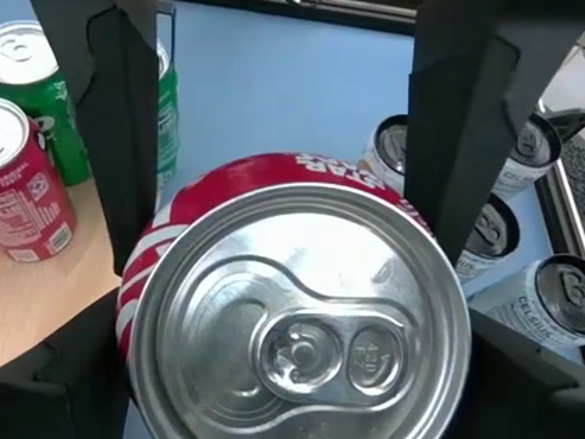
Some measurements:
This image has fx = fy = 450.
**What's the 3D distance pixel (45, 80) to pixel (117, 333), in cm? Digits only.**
24.7

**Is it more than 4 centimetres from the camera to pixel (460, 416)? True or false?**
true

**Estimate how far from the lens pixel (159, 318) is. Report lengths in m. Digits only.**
0.072

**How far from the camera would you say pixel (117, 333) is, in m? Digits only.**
0.076

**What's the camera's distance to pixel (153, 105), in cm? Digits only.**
9.4

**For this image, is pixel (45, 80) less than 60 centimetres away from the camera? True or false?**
true

